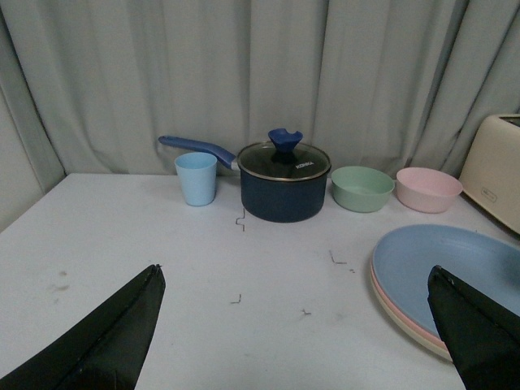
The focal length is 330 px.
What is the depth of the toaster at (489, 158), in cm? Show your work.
Physical size: about 18.0 cm
Opposite edges: (489, 116), (489, 213)
Size in pixels = 213 - 116 = 97 px
Depth = focal length * physical size / size in pixels = 330 * 18.0 / 97 = 61.2 cm
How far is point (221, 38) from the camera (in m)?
0.542
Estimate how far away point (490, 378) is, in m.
0.077
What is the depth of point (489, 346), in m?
0.076
